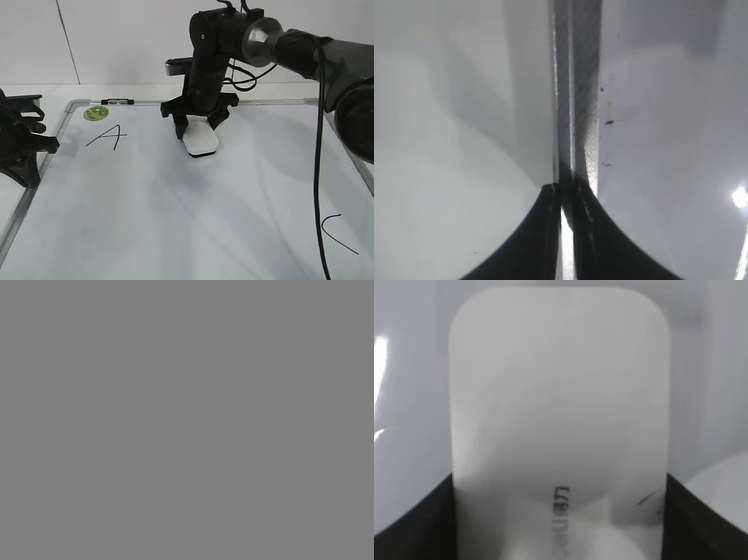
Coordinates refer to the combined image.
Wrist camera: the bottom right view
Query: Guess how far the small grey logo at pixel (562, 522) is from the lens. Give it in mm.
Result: I'd say 100 millimetres.
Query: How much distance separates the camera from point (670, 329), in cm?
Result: Maybe 11.8 centimetres.
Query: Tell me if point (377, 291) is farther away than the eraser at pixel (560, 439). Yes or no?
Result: Yes
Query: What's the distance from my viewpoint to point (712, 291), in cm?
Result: Maybe 11.4 centimetres.
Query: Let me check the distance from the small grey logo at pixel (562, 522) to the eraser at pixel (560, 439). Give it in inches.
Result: About 1.0 inches, straight-line.
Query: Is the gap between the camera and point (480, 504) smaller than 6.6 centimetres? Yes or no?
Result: No
